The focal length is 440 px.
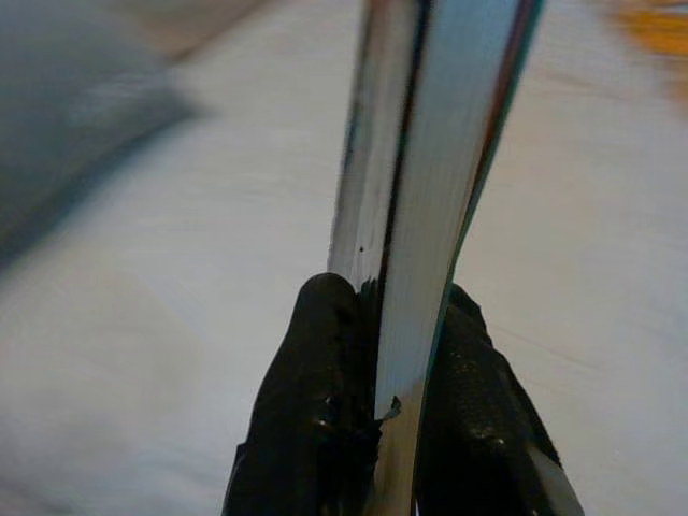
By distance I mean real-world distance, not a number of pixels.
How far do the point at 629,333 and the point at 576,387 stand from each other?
0.071 meters

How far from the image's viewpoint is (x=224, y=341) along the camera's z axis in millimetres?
314

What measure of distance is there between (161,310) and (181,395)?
0.245 feet

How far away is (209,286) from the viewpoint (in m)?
0.352

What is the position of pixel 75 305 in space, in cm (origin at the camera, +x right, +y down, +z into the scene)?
(-20.7, 3.9, 34.0)

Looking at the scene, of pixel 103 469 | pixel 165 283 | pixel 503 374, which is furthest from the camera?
pixel 165 283

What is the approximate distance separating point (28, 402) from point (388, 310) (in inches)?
13.15

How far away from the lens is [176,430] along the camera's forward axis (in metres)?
0.281

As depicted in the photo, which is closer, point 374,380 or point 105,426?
point 374,380

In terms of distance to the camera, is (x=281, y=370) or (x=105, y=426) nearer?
(x=281, y=370)

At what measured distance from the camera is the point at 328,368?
64mm

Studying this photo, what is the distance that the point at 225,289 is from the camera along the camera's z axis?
34.9cm

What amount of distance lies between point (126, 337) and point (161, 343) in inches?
1.12

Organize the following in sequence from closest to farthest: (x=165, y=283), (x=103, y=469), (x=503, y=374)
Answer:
1. (x=503, y=374)
2. (x=103, y=469)
3. (x=165, y=283)

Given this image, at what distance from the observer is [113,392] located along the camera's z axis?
0.970 feet

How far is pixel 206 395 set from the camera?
29.0cm

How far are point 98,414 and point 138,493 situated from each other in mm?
58

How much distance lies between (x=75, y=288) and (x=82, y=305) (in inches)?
0.86

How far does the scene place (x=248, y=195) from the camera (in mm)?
445

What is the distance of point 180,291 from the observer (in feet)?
1.142

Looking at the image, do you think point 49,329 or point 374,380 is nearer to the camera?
point 374,380

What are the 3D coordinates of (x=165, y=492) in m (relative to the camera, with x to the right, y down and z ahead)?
(-0.109, 0.146, 0.269)

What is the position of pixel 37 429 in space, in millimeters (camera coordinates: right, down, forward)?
(-204, 116, 293)
